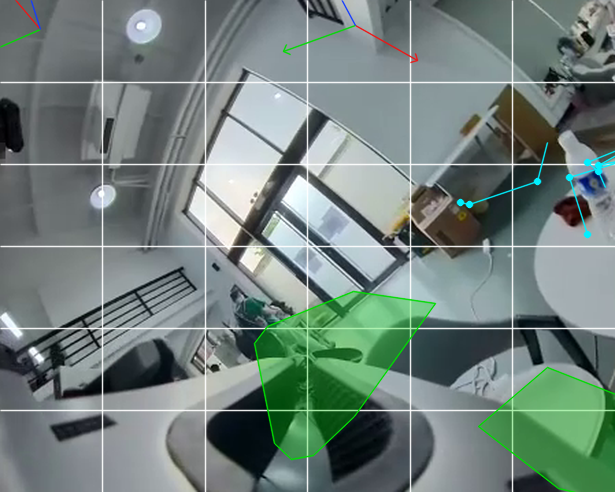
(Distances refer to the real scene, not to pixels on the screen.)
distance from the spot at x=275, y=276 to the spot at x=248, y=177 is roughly 202 cm
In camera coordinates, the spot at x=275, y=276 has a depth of 417 cm.
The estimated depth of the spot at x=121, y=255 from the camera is 388 cm.
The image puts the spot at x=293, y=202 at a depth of 363 cm.
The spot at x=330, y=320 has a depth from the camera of 400 cm.
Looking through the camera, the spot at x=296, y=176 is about 347 cm away.
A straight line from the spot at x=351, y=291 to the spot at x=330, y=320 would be 78 cm long.
